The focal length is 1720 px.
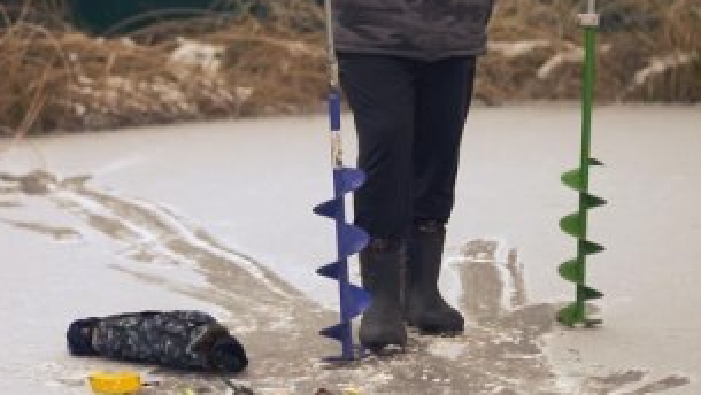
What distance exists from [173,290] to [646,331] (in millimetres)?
1481

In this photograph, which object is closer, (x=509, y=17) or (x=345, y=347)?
(x=345, y=347)

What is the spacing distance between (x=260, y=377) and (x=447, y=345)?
58 centimetres

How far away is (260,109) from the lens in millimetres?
8941

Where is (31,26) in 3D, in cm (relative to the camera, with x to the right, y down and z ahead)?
(-156, -83, 828)

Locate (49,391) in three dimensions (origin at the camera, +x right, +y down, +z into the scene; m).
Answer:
(-0.76, 0.49, 4.35)

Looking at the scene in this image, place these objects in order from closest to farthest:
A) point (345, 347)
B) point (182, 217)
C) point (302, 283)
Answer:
point (345, 347)
point (302, 283)
point (182, 217)

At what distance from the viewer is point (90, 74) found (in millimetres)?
8709

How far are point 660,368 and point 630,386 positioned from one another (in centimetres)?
18

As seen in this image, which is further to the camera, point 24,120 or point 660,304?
point 24,120

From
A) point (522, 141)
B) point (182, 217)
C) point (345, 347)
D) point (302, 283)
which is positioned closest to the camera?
point (345, 347)

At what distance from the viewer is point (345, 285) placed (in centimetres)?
458

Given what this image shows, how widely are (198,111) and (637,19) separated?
235cm

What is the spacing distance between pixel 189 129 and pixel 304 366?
13.4 ft

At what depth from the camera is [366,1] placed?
15.5ft

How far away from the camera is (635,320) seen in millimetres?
4980

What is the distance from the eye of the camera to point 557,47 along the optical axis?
9.14 metres

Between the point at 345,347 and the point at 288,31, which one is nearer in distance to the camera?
the point at 345,347

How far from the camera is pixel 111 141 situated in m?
8.27

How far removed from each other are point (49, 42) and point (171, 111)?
28.6 inches

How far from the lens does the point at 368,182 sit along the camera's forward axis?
15.7 ft

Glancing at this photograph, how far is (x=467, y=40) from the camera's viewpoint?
4.78 m

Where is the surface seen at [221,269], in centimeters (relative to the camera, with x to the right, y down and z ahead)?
(-43, 24, 571)
